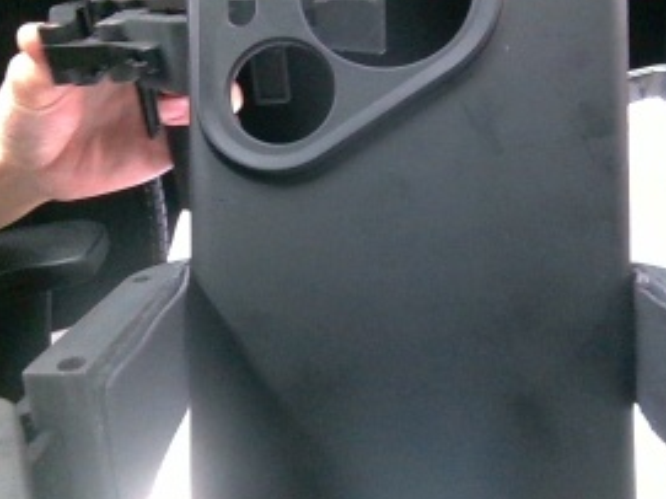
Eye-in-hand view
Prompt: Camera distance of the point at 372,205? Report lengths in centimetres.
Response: approximately 7.9cm

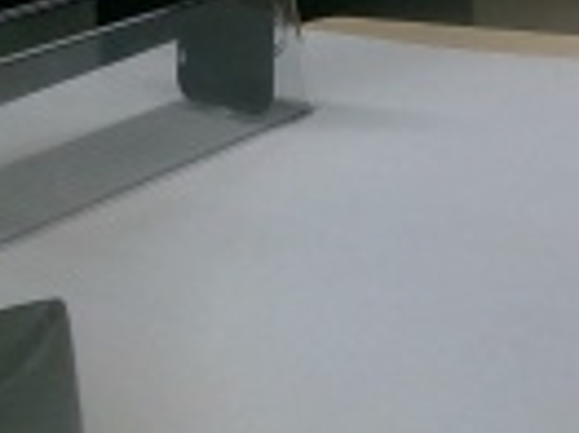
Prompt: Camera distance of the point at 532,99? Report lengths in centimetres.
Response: approximately 46.8cm

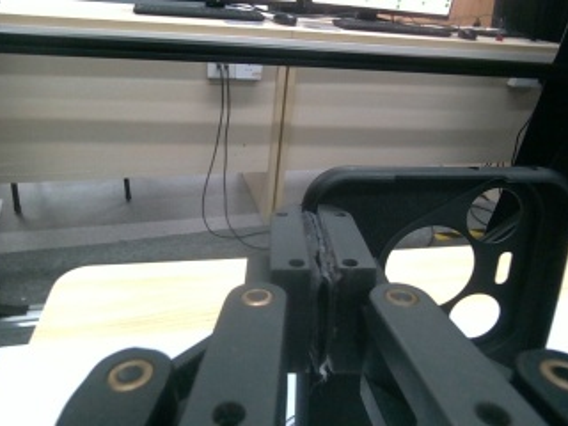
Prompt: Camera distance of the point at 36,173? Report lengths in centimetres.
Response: approximately 120.1cm

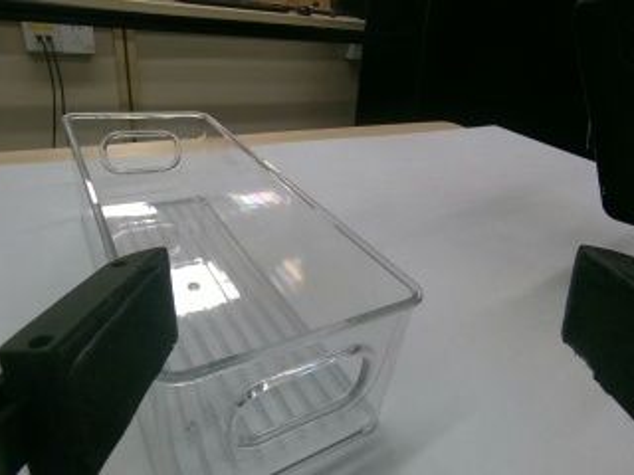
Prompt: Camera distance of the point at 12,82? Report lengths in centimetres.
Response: approximately 123.0cm

